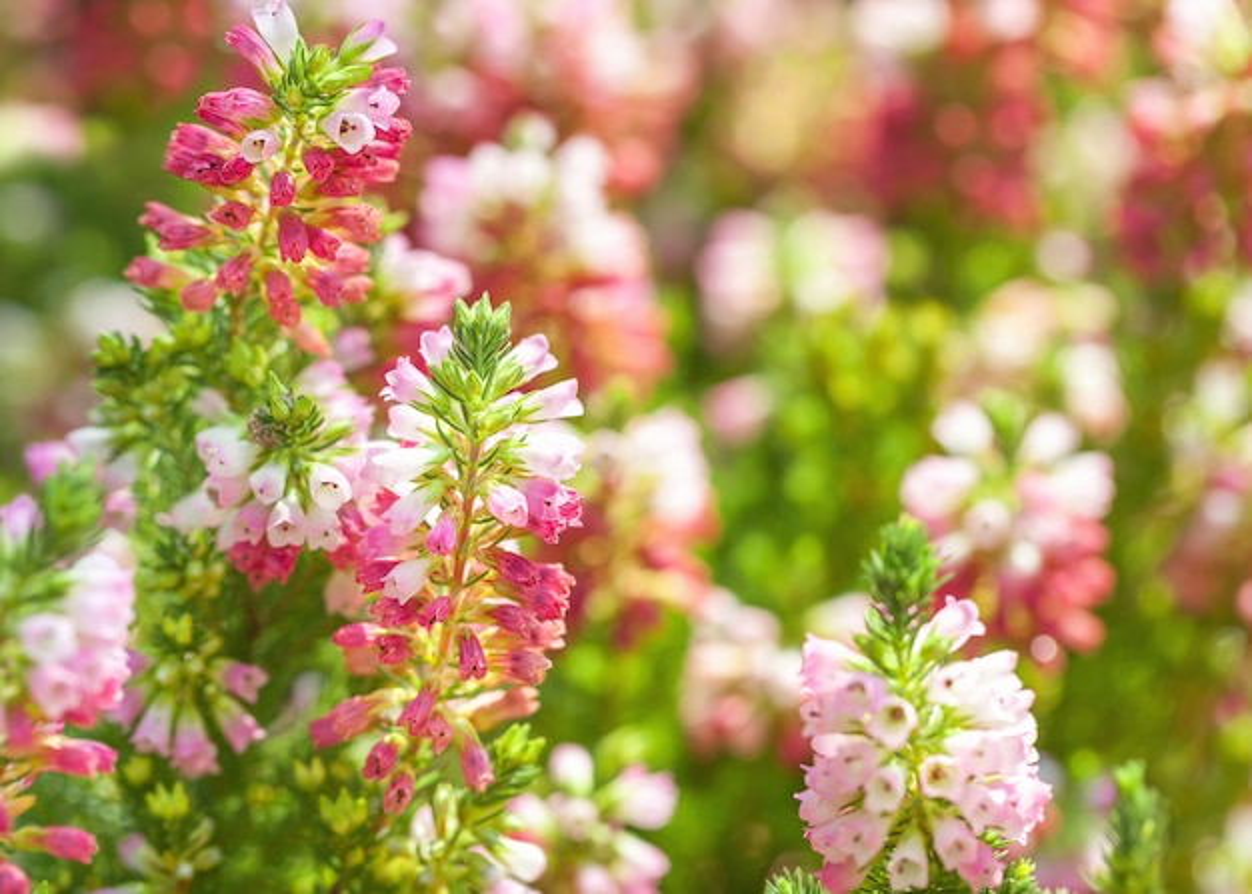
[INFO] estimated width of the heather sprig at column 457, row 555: 0.03 m
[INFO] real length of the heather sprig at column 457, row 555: 0.08 m
